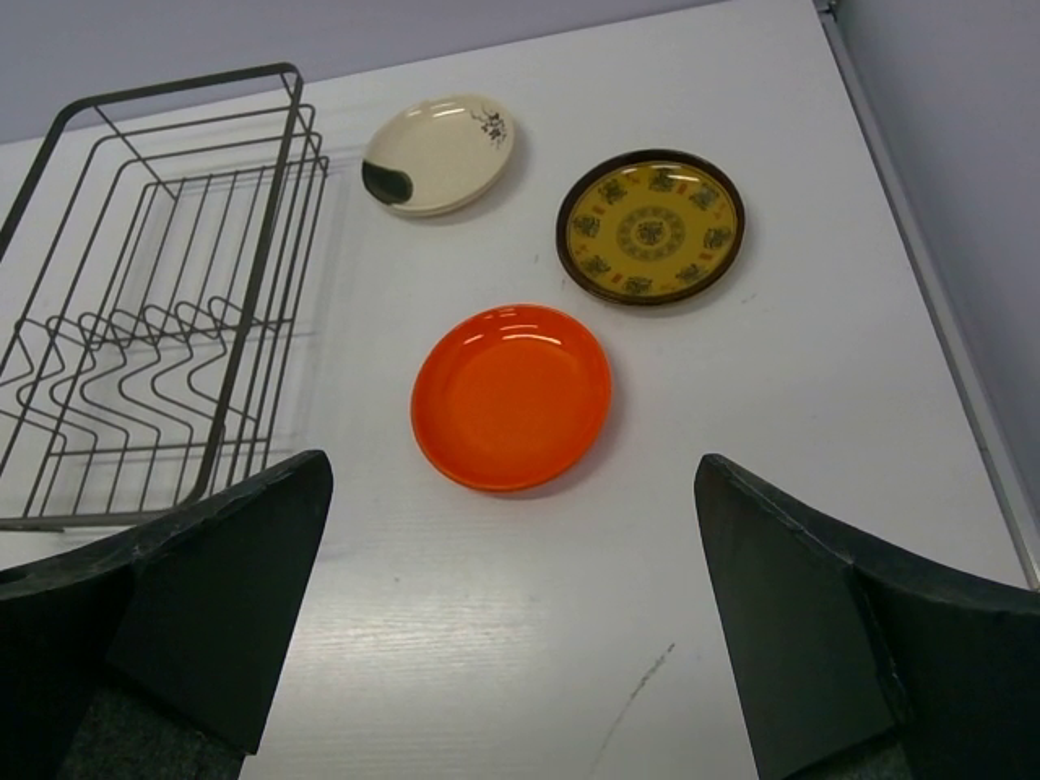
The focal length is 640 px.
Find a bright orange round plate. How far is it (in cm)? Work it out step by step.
Location: (511, 397)
Opposite edges: (413, 397), (610, 397)
Span in the image = 610 − 413 = 197 px
True span ≈ 15.0 cm
Distance from the camera = focal length × true span / span in the image = 640 × 15.0 / 197 = 48.7 cm
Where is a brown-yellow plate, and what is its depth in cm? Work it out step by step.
Location: (652, 223)
Opposite edges: (556, 227), (743, 227)
Span in the image = 743 − 556 = 187 px
True span ≈ 15.1 cm
Distance from the camera = focal length × true span / span in the image = 640 × 15.1 / 187 = 51.7 cm
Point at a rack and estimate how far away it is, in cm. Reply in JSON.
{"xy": [156, 234], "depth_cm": 64.7}
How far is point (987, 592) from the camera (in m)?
0.070
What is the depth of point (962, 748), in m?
0.060
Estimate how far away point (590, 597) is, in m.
0.420
